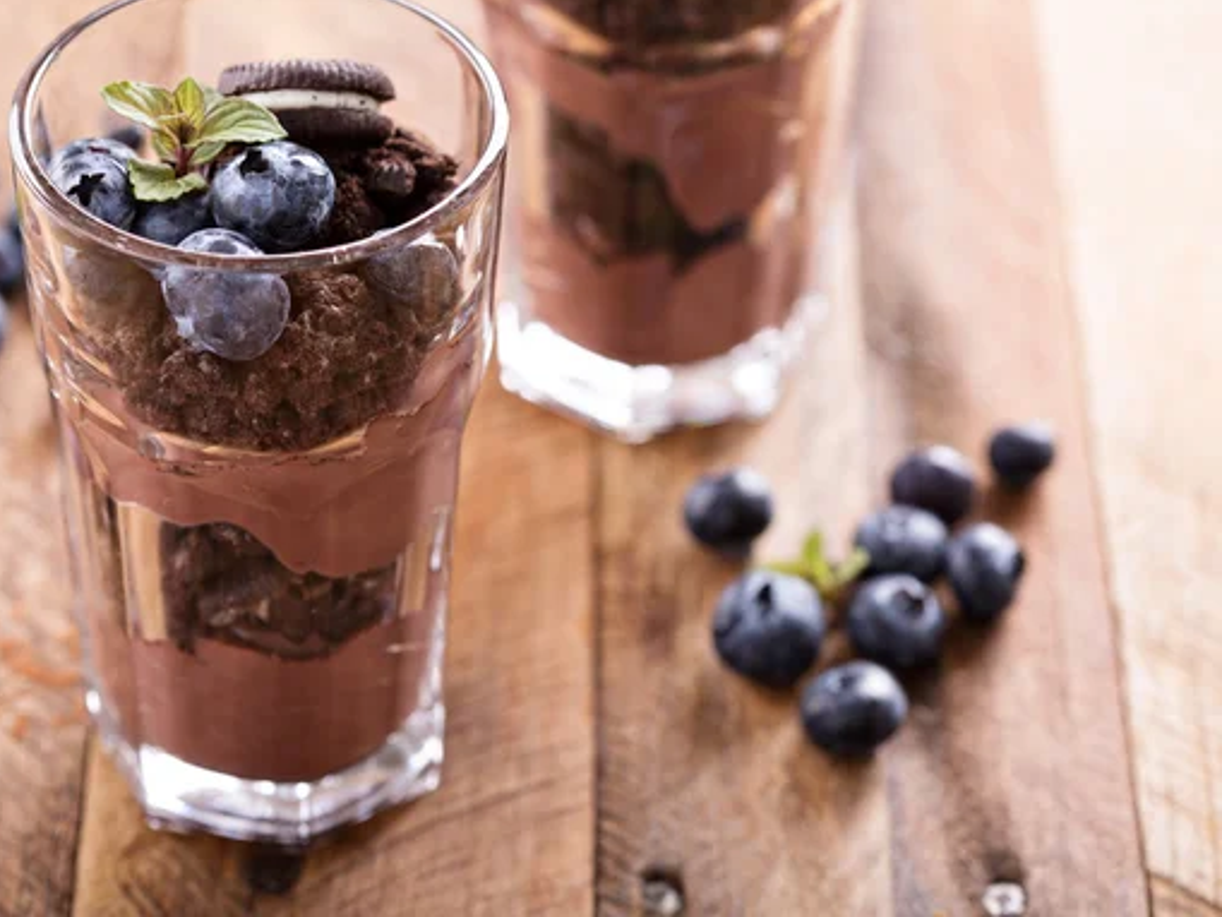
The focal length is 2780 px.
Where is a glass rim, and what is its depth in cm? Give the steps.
Position in the image: (272, 260)
Edges: (8, 140), (507, 130)
Apparent size = sqrt((507 - 8)^2 + (140 - 130)^2) = 499 px
Actual size: about 7.2 cm
Distance from the camera = focal length * actual size / apparent size = 2780 * 7.2 / 499 = 40.1 cm
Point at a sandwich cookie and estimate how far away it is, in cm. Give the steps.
Position in the image: (318, 99)
Edges: (219, 78), (390, 118)
Apparent size = sqrt((390 - 219)^2 + (118 - 78)^2) = 176 px
Actual size: about 2.6 cm
Distance from the camera = focal length * actual size / apparent size = 2780 * 2.6 / 176 = 41.1 cm
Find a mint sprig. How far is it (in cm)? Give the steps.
Position in the image: (186, 133)
Edges: (106, 104), (282, 128)
Apparent size = sqrt((282 - 106)^2 + (128 - 104)^2) = 178 px
Actual size: about 2.6 cm
Distance from the camera = focal length * actual size / apparent size = 2780 * 2.6 / 178 = 40.6 cm
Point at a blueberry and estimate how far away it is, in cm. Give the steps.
Position in the image: (226, 301)
Edges: (181, 243), (270, 346)
Apparent size = sqrt((270 - 181)^2 + (346 - 243)^2) = 136 px
Actual size: about 1.9 cm
Distance from the camera = focal length * actual size / apparent size = 2780 * 1.9 / 136 = 38.8 cm
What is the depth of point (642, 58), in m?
0.491
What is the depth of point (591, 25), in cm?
48.9
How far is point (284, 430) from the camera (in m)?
0.396
